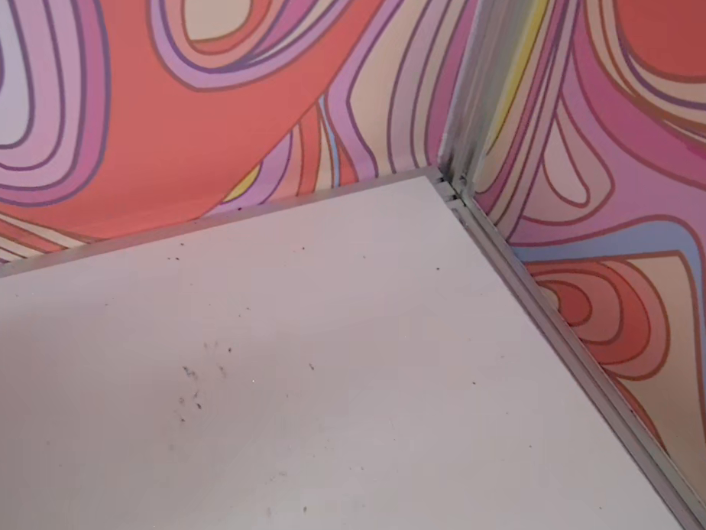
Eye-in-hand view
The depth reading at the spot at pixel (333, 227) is fifty-four centimetres.
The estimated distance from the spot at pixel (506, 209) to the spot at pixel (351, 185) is seventeen centimetres.
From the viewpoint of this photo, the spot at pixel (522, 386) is forty-four centimetres away.
